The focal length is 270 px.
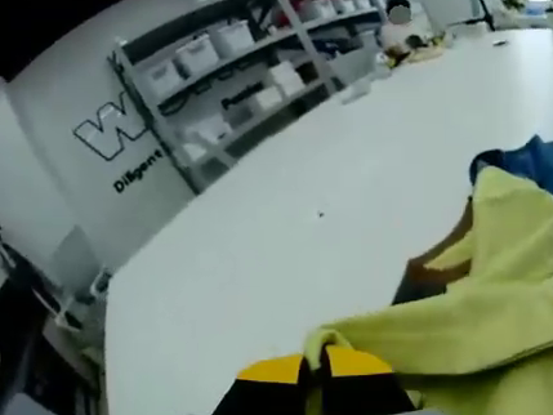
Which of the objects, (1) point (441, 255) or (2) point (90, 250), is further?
(2) point (90, 250)

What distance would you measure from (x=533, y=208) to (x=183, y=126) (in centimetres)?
262.2

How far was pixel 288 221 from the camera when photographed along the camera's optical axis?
460 millimetres

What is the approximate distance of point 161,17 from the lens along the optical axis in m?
2.090

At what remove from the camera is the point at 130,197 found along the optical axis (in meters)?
2.222

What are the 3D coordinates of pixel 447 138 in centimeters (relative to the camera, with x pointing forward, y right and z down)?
(40.1, 29.5, -12.6)

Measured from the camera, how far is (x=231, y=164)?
4.724ft

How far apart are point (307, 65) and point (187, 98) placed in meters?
1.337

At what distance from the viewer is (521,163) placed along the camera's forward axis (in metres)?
0.247

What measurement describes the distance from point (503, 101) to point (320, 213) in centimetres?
47.1

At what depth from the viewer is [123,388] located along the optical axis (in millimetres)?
321

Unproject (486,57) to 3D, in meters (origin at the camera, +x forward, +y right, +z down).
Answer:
(0.683, 0.759, -0.588)

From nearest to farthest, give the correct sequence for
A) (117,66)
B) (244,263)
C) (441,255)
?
(441,255)
(244,263)
(117,66)

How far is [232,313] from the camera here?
1.122 ft

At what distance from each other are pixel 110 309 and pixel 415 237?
2.365ft

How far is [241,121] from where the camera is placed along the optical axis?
8.844ft

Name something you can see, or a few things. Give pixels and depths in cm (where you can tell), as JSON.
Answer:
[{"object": "yellow garment", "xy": [493, 329]}, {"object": "white table", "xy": [312, 213], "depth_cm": 43.7}]

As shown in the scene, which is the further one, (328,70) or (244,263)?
(328,70)
